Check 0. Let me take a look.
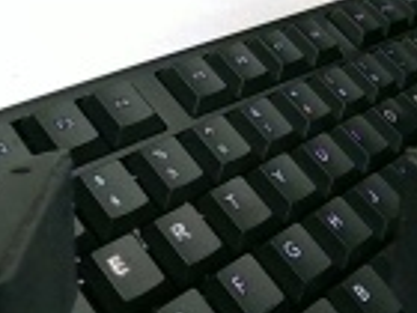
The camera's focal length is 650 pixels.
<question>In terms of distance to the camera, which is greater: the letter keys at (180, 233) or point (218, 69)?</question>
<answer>point (218, 69)</answer>
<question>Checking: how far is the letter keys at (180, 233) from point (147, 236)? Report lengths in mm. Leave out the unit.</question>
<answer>8</answer>
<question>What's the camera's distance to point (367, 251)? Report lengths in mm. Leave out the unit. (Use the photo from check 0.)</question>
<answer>181</answer>
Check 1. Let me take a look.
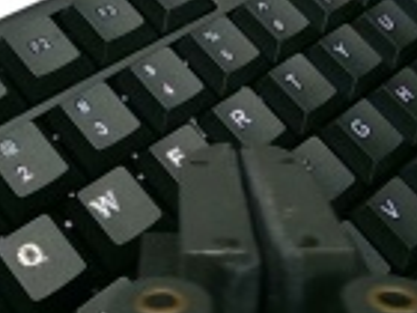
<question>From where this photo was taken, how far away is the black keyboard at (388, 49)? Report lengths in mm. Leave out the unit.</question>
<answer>175</answer>
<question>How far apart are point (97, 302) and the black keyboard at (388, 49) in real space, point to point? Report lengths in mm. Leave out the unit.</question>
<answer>104</answer>
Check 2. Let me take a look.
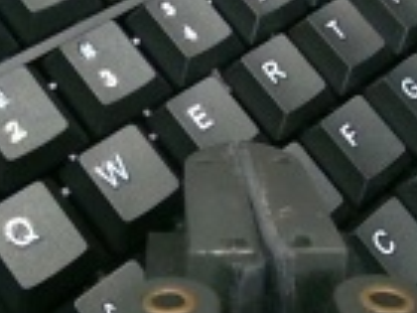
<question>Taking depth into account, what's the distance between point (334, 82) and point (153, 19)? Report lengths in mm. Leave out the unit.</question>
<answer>39</answer>
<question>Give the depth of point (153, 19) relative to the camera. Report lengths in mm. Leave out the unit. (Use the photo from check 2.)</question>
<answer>122</answer>
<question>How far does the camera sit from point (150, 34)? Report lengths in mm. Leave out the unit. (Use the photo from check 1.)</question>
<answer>157</answer>
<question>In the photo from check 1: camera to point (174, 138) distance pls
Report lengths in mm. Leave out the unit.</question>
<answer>142</answer>
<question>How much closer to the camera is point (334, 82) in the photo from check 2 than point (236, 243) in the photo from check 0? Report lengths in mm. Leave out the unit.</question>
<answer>34</answer>
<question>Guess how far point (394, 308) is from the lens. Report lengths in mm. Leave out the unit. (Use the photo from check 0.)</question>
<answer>168</answer>
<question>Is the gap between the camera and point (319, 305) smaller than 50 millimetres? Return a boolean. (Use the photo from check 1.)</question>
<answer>false</answer>
